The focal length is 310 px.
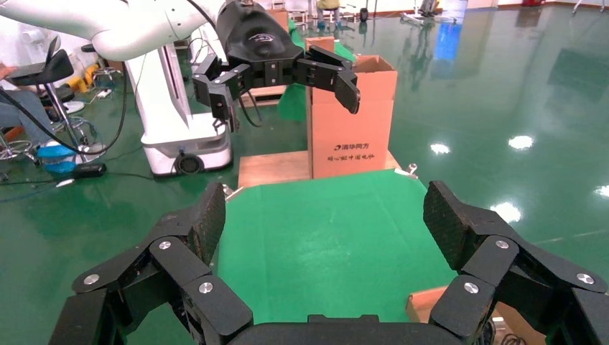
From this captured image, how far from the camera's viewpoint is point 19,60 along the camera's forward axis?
3.105 metres

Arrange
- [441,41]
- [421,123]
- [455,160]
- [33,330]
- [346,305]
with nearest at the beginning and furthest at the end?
[346,305], [33,330], [455,160], [421,123], [441,41]

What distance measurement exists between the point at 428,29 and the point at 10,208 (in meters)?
5.233

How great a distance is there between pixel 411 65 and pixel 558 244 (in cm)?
259.2

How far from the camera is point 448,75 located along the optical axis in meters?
3.232

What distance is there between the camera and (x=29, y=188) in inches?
81.18

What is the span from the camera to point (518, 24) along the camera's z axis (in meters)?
4.793

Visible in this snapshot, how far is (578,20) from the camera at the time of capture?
15.562 feet

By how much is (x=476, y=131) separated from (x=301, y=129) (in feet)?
4.346

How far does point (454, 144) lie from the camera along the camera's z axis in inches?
85.85

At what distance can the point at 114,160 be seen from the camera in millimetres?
2312

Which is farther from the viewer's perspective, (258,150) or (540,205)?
(258,150)

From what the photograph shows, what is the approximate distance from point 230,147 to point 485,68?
288.4cm

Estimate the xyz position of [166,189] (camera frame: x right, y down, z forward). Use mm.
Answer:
(-902, 87, 2009)

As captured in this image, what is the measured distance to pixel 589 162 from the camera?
194.1 centimetres

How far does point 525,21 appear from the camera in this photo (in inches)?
191.82

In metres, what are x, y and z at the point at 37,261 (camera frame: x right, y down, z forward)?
(-1.350, 0.433, 1.558)

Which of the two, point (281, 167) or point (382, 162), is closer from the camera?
point (382, 162)

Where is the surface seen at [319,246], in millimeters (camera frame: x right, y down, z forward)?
(31, 166, 733)

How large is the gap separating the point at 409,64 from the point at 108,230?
3301 millimetres

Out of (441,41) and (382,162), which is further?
(441,41)

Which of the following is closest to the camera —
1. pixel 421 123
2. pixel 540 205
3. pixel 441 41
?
pixel 540 205

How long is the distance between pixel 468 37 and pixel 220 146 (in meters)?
4.021
